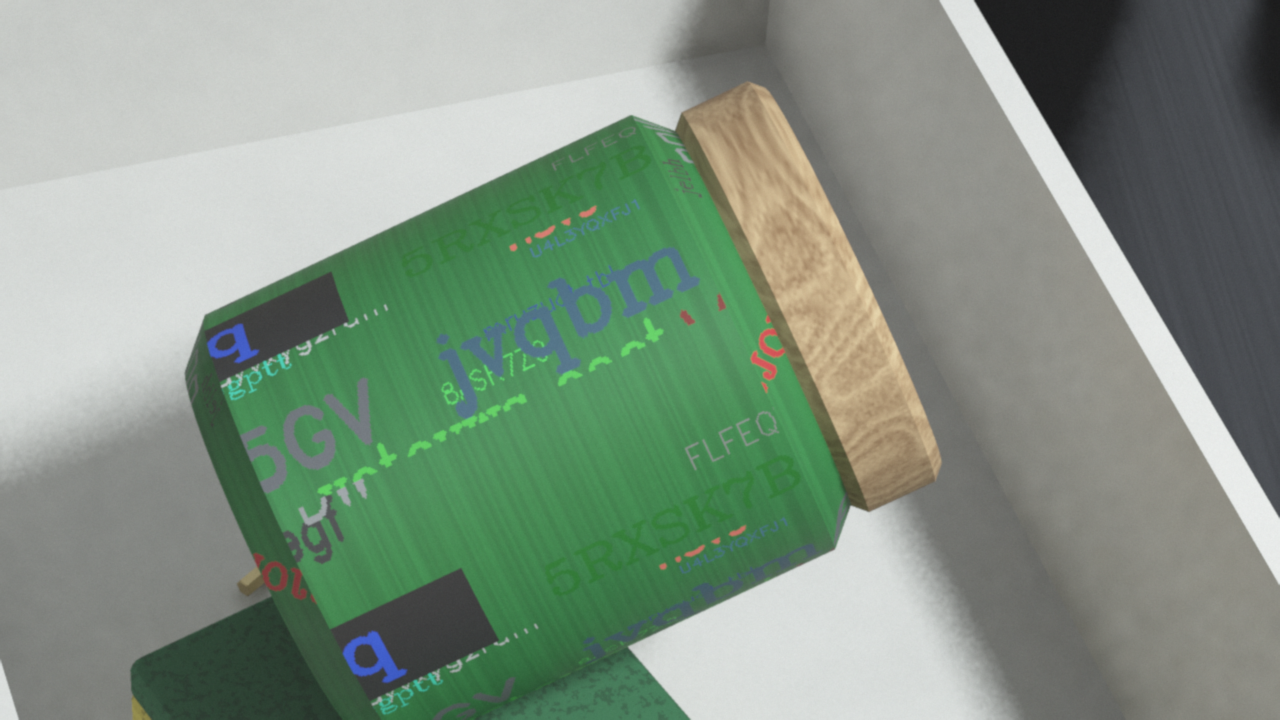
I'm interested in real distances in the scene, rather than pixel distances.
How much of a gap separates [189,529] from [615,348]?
15.3 cm

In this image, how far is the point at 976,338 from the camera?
738 millimetres

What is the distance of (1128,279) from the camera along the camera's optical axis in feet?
2.22

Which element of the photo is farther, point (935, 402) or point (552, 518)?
point (935, 402)

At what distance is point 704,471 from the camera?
59.7 cm

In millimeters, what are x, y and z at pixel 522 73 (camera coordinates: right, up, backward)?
(-23, 55, -803)

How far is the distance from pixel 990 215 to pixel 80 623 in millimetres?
171

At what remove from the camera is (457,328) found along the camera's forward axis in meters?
0.60

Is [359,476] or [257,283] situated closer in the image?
[359,476]

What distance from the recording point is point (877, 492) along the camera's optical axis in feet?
2.02

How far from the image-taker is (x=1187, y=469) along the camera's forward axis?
658mm

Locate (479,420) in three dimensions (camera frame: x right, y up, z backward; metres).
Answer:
(-0.023, -0.009, -0.593)

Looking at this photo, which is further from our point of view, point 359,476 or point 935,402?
point 935,402

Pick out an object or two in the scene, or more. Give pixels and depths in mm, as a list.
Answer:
- jar (557, 412): 593 mm

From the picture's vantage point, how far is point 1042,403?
2.340ft

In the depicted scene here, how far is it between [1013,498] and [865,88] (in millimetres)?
85

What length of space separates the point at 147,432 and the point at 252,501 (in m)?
0.15

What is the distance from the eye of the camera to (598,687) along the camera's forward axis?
655 mm
